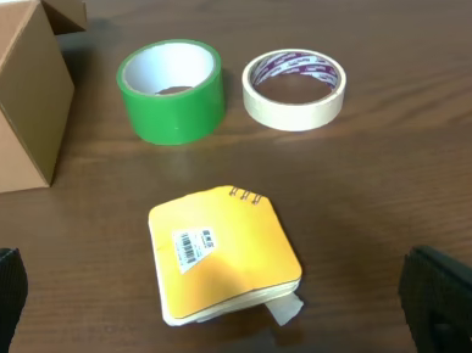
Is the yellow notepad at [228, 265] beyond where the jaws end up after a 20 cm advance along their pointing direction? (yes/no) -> No.
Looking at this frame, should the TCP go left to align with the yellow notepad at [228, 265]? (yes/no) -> No.
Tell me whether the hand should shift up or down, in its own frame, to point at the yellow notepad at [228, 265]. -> Down.
